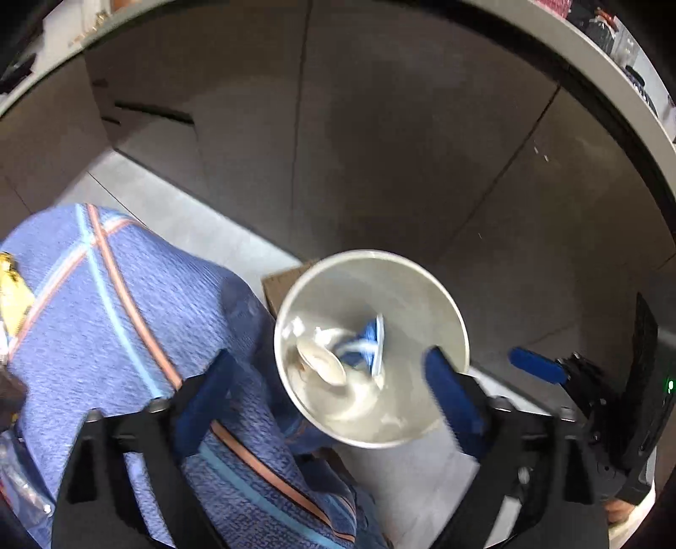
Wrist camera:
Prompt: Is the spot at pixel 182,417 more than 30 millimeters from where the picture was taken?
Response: yes

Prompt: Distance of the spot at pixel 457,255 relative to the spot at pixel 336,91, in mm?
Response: around 338 millimeters

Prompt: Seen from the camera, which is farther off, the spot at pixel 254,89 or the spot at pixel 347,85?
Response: the spot at pixel 254,89

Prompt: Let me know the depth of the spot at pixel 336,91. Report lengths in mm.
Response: around 300 millimeters

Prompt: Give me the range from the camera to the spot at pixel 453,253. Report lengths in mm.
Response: around 425 millimeters

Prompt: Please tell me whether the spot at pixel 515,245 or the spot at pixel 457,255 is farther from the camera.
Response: the spot at pixel 457,255

